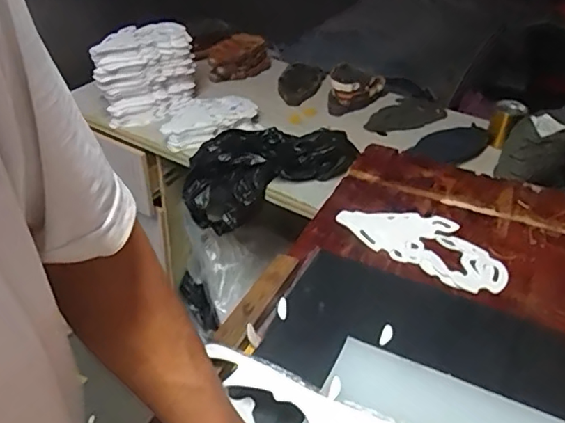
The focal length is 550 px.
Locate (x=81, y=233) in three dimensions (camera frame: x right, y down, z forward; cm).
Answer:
(-13.1, 1.4, 35.6)

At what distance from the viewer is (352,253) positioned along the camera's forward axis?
0.764m

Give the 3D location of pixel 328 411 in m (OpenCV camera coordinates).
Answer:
(0.044, 0.193, 0.526)

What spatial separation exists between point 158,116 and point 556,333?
1.016 metres

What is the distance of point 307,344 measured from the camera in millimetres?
637

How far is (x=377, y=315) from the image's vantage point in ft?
2.173

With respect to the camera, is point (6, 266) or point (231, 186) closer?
point (6, 266)

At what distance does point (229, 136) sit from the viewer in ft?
3.852

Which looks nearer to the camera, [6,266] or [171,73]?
[6,266]

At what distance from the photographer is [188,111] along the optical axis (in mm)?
1257

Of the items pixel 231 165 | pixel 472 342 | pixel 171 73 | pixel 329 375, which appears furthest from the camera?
pixel 171 73

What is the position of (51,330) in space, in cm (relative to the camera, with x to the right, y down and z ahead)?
(-14.9, 7.7, 35.2)

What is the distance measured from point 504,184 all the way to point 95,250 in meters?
0.715

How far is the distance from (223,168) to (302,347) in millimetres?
569

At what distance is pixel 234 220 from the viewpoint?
1.126 meters

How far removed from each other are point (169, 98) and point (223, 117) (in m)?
0.187

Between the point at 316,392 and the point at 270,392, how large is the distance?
46 mm

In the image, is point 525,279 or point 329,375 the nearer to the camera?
point 329,375

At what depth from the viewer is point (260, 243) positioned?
1446 mm

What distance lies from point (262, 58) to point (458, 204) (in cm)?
90.4

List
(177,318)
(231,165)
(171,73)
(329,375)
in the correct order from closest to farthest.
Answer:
(177,318)
(329,375)
(231,165)
(171,73)

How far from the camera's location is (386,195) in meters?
0.880

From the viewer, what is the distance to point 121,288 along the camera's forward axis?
0.406m
